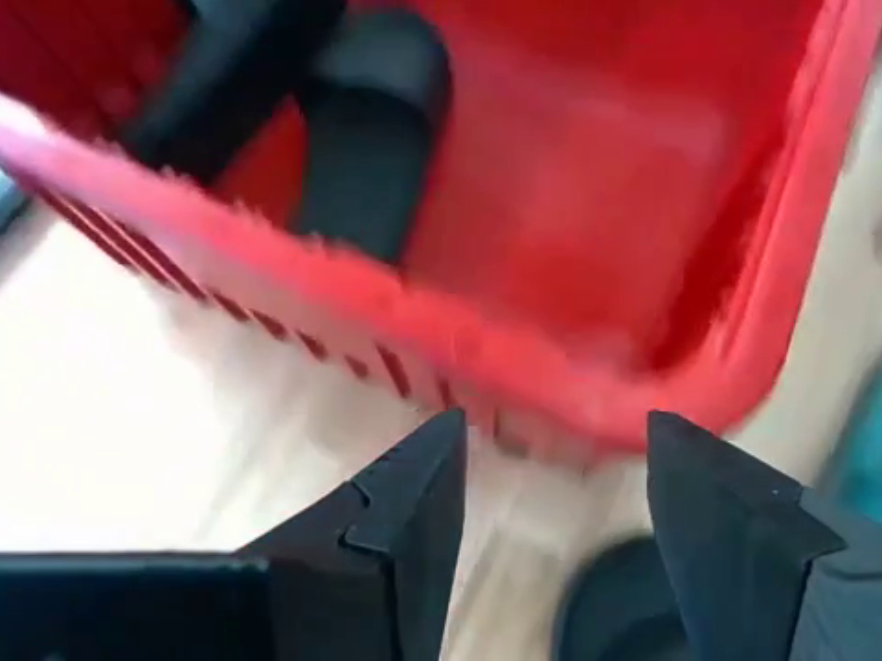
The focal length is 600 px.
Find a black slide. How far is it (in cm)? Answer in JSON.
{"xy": [373, 94], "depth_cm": 41.9}
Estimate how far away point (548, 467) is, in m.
0.381
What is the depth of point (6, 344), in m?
0.398
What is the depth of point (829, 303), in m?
0.428
